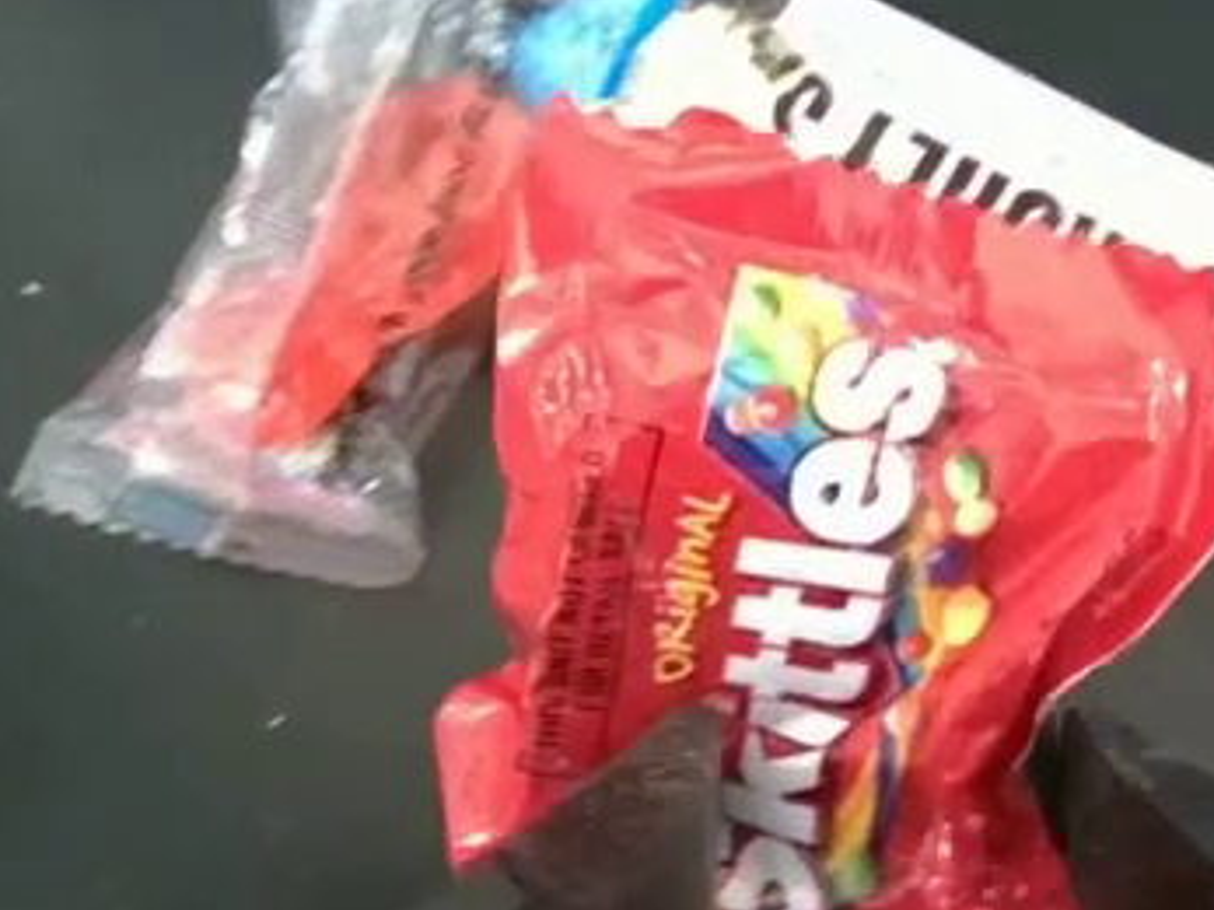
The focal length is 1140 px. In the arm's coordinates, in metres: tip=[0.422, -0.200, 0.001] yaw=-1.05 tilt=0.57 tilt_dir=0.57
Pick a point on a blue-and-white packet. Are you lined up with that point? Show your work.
Blue-and-white packet: pixel (1061, 176)
Where the gripper would land: (878, 781)
Offset right in the picture ≈ 0.016 m
Offset up in the picture ≈ 0.053 m
Picture right, in the arm's axes = (cos(yaw), sin(yaw)) = (cos(-1.05), sin(-1.05)) = (0.498, -0.867)
Picture up, in the arm's axes = (-sin(yaw), cos(yaw)) = (0.867, 0.498)
Move = offset right · picture right + offset up · picture up = 0.016 · (0.498, -0.867) + 0.053 · (0.867, 0.498) = (0.054, 0.013) m
Target = tip + move = (0.422, -0.200) + (0.054, 0.013) = (0.476, -0.187) m
Distance to move = √(0.054² + 0.013²) = 0.056 m
Lined up (within 0.02 m)? 0.056 ≥ 0.02, so no
